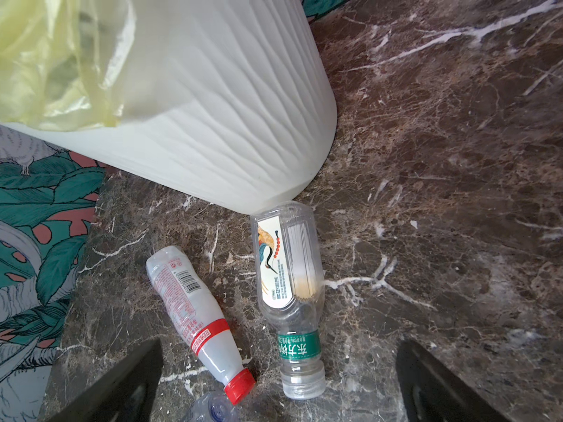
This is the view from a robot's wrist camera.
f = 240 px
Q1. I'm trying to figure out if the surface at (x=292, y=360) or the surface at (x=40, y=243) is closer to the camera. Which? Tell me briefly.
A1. Going with the surface at (x=292, y=360).

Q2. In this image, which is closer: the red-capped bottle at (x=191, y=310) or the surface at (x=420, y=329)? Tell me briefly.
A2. The surface at (x=420, y=329) is nearer the lens.

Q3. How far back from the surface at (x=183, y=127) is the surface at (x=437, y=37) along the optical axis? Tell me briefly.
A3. I'd say 10.2 cm.

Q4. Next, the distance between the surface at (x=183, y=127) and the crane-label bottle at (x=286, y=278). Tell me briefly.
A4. It comes to 14.0 cm.

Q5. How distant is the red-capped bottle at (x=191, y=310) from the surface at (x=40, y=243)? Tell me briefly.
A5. ~56.4 cm

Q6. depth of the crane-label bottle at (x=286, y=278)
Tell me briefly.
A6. Maybe 21.0 cm.

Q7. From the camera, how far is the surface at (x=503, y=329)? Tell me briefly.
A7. 17.6 cm, roughly.

